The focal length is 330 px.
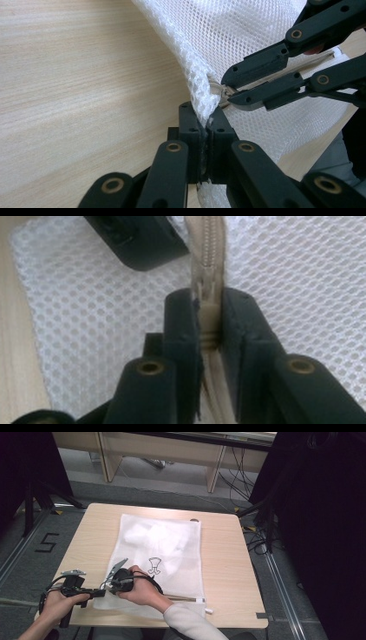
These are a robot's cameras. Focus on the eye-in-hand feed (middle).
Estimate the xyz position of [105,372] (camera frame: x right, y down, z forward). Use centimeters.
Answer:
(-2.9, 2.0, 12.4)

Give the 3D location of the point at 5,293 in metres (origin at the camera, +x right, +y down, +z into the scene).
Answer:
(-0.090, -0.014, 0.162)

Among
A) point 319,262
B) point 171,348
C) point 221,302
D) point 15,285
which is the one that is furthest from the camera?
point 15,285

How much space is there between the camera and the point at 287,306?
14.0 centimetres

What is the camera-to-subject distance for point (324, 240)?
0.465ft

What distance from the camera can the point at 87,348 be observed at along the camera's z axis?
0.14m

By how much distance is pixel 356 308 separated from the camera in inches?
5.50

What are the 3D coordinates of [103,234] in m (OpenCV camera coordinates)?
(-0.026, -0.028, 0.105)

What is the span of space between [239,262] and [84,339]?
71 mm

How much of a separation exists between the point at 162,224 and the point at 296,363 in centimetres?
6.1

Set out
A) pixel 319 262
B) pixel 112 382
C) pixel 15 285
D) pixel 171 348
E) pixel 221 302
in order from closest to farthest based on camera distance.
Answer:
pixel 171 348 < pixel 221 302 < pixel 112 382 < pixel 319 262 < pixel 15 285

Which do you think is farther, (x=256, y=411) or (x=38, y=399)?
(x=38, y=399)

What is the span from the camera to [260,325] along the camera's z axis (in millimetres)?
77

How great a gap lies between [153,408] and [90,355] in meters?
0.09

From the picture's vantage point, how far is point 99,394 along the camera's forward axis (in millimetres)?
120

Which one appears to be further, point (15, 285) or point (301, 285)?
point (15, 285)

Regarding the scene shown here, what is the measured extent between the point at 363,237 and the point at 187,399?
119 mm

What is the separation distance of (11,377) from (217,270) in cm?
11.3

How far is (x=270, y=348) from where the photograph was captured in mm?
71

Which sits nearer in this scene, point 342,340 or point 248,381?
point 248,381

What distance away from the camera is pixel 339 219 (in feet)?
0.46

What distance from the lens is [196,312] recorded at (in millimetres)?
87
